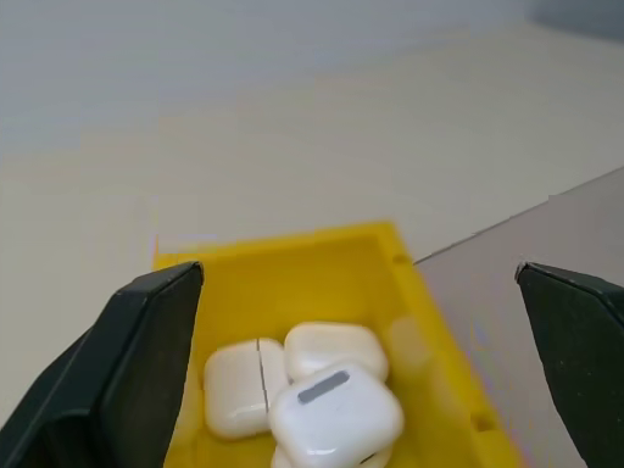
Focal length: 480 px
Looking through the camera, the spot at pixel column 396, row 289 is about 8 in away.
Of the two, the spot at pixel column 150, row 445 and the bin seen at column 436, row 365, the one nearest the camera is the spot at pixel column 150, row 445.
The spot at pixel column 414, row 428 is at a depth of 8 in.
Along the camera's viewing axis, the spot at pixel column 345, row 363 is 9 in out.
